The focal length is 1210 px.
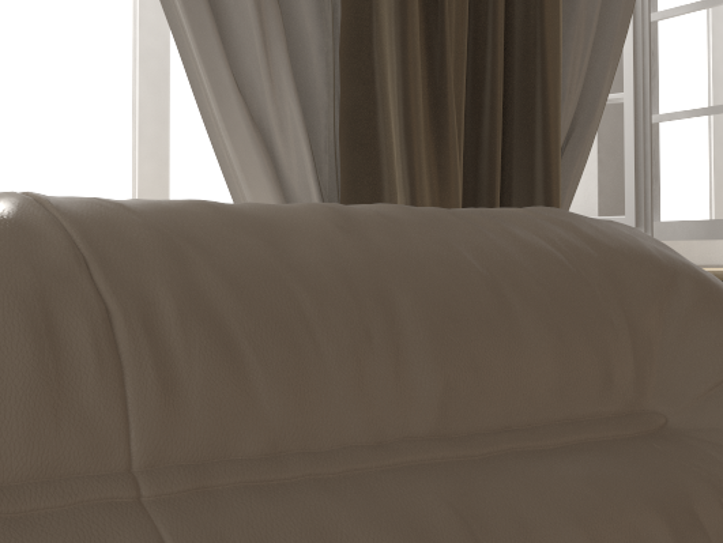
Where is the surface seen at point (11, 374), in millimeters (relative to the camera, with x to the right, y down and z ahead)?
(-259, 77, 878)

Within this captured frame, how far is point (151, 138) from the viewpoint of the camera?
8.97ft

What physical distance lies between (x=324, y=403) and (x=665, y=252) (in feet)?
1.96

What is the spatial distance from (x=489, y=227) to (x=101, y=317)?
544 millimetres

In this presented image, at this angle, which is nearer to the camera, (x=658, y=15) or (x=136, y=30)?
(x=136, y=30)

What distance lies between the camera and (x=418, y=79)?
194cm

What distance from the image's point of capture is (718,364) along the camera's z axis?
1.36 m

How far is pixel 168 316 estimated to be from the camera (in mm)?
986

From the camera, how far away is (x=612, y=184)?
9.82ft

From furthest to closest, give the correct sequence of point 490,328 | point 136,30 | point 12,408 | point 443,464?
point 136,30, point 490,328, point 443,464, point 12,408

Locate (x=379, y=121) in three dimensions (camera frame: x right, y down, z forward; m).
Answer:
(0.03, -0.25, 1.98)

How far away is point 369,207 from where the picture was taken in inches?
53.1

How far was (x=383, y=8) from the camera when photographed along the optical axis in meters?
1.96

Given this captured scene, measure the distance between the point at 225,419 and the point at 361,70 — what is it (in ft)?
3.59

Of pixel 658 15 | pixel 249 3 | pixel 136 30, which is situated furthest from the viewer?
pixel 658 15

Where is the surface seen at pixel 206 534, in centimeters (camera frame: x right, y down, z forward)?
(-12, 20, 91)

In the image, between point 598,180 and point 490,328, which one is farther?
point 598,180

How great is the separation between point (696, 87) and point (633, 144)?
141cm

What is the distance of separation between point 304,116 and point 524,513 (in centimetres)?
109

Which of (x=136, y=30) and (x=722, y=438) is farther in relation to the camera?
(x=136, y=30)

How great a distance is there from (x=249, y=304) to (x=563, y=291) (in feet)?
1.31

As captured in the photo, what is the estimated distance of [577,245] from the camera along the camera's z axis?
4.57 ft

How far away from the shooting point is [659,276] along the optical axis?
1402 millimetres
